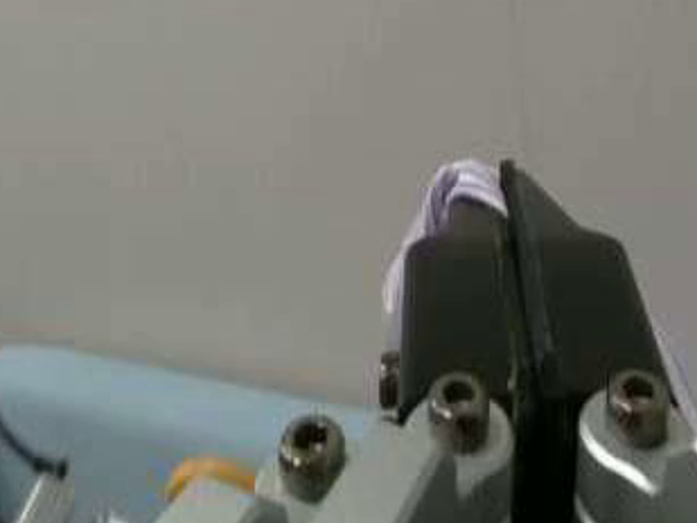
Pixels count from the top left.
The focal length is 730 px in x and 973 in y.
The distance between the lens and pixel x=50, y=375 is 129.1 centimeters.
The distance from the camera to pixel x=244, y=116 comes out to 93.9 centimeters.
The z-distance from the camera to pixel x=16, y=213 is 126.9 centimeters.
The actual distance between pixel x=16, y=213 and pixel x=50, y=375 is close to 20.9 centimeters.
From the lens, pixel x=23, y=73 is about 114.9 centimeters away.
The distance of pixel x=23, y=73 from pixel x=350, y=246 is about 58.0 centimeters.
